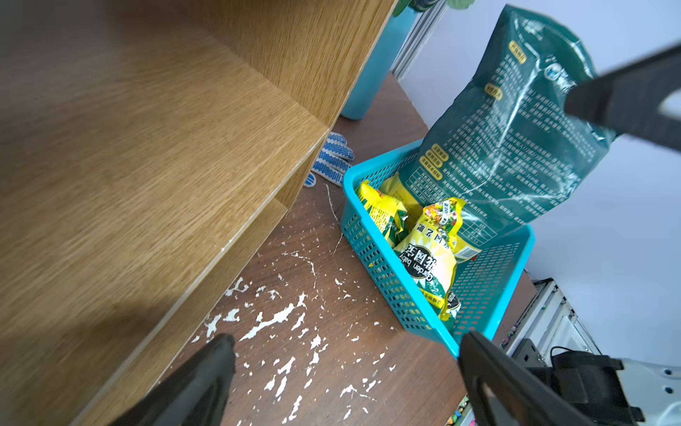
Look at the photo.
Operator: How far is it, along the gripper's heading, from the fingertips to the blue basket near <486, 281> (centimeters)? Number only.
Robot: 23.6
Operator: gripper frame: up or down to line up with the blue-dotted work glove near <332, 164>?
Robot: down
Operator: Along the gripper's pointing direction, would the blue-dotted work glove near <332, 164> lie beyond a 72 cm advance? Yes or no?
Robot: No.
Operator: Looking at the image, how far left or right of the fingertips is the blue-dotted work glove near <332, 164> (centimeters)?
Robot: left: 1.9
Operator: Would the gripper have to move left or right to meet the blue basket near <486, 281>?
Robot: right
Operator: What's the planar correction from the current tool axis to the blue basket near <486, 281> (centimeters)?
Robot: right: 23.4, then down: 18.5
